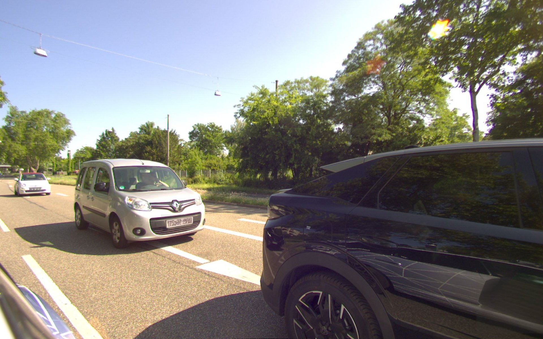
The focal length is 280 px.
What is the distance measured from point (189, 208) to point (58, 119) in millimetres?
93288

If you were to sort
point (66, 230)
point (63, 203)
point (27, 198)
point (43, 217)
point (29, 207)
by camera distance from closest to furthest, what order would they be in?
point (66, 230) → point (43, 217) → point (29, 207) → point (63, 203) → point (27, 198)

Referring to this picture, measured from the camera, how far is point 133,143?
179 ft

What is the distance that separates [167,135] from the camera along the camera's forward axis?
158 feet

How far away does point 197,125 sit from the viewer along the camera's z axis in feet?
210

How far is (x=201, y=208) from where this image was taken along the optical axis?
5958mm

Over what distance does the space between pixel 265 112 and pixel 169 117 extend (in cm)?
3152

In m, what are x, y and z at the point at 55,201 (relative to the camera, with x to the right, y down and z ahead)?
(-11.19, 1.68, 14.92)

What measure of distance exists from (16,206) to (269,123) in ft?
51.8

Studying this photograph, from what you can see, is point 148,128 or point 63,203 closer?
point 63,203

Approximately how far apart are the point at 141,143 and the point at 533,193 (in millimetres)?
57527

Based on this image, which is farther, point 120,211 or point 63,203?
point 63,203

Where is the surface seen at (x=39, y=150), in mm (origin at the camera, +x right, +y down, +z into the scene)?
(-59415, -4453, 73623)

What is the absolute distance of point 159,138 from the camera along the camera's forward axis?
5078 cm

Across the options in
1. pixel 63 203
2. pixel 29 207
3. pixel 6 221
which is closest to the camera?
pixel 6 221

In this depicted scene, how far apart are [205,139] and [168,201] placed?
56996 millimetres

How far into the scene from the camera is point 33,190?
18.1 metres

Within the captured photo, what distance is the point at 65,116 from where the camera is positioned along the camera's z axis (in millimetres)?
79337

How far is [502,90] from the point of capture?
15795 mm

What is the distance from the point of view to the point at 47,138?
71.5 meters

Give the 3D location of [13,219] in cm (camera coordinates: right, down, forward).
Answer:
(-822, 159, 914)

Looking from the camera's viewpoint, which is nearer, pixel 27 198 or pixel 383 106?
pixel 27 198

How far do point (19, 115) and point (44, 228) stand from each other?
295ft
